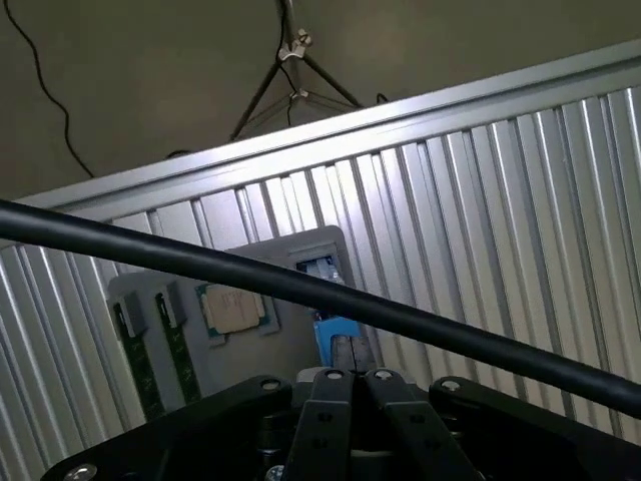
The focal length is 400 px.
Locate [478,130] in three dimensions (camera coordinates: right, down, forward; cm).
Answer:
(13.6, -9.8, 33.7)

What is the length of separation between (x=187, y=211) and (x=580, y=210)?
0.344 metres

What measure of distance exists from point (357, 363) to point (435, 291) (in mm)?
234

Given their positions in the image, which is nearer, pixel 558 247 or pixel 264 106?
pixel 558 247

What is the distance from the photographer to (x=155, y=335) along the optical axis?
0.337 metres

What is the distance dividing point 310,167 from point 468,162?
0.138 m

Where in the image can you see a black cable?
(301,285)

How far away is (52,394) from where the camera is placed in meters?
0.354

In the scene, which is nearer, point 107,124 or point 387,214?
point 387,214

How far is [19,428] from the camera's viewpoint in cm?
35.6

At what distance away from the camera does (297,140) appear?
0.335 m

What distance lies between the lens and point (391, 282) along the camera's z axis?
34.6 centimetres

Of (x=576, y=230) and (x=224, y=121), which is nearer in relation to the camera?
(x=576, y=230)

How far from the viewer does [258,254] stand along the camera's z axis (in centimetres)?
33.3

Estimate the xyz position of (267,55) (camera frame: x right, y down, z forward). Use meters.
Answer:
(-0.151, -0.547, 1.134)

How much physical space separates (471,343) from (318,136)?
0.266m

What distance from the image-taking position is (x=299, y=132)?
33.5cm

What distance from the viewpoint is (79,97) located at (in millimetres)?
1141
